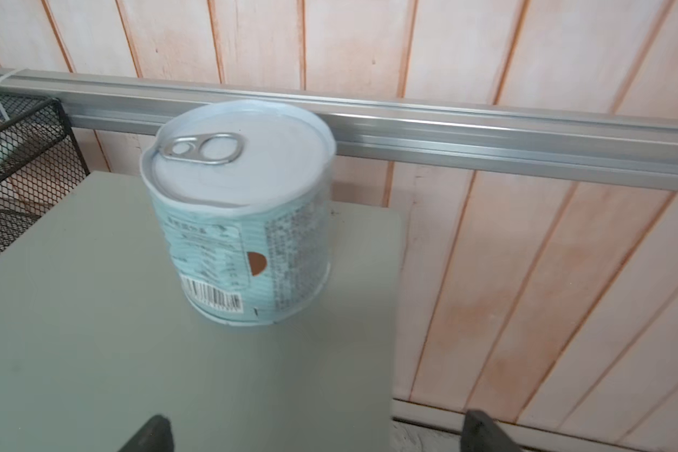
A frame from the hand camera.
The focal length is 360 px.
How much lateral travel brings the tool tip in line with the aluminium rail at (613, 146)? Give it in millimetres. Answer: Should be 184 mm to the right.
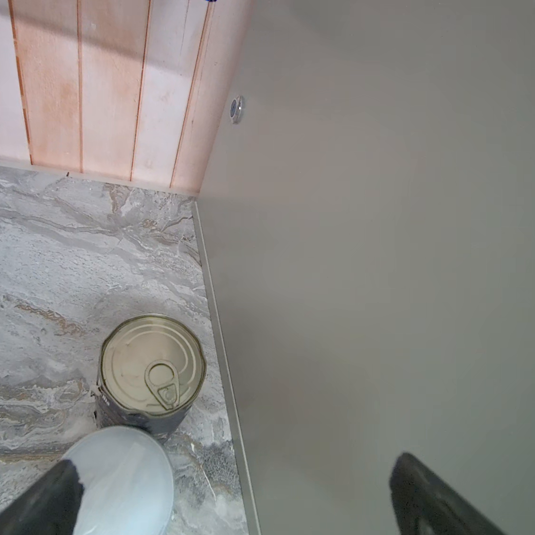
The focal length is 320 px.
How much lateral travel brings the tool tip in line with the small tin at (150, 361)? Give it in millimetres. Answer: Should be 57 mm to the left.
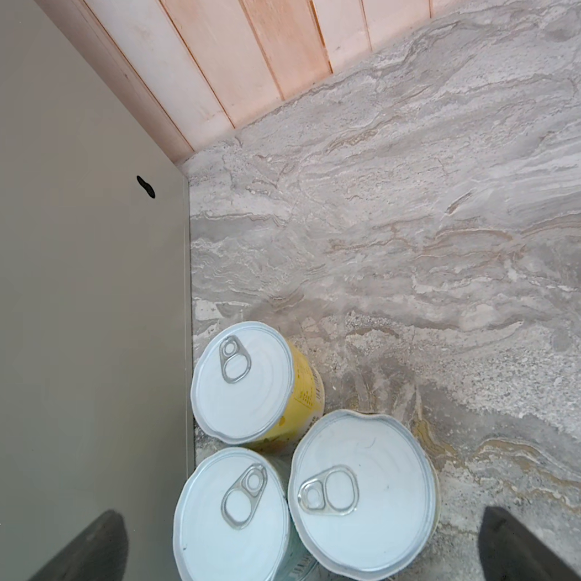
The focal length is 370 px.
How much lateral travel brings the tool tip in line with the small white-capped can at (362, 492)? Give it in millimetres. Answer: Should be 35 mm to the right.
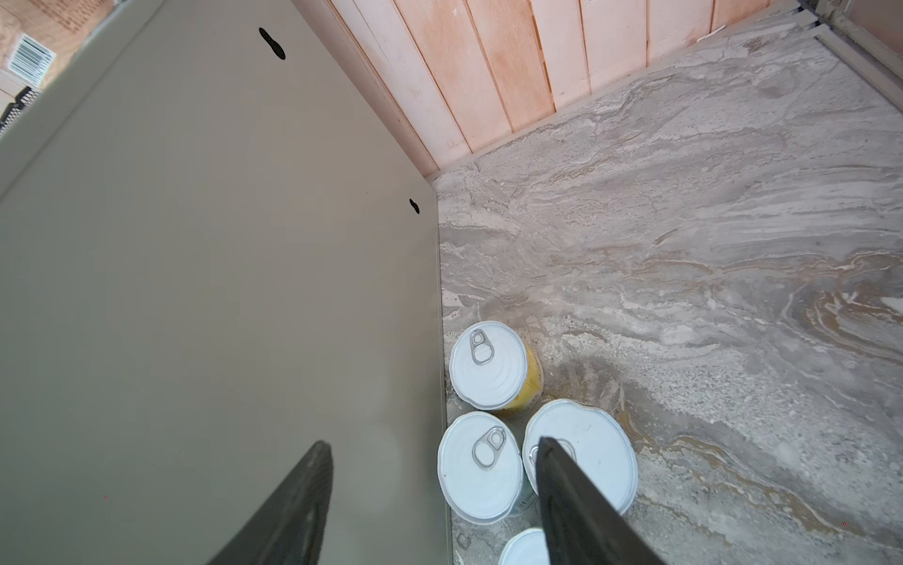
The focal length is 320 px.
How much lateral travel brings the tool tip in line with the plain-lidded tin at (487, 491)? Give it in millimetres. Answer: Should be 47 mm to the right.
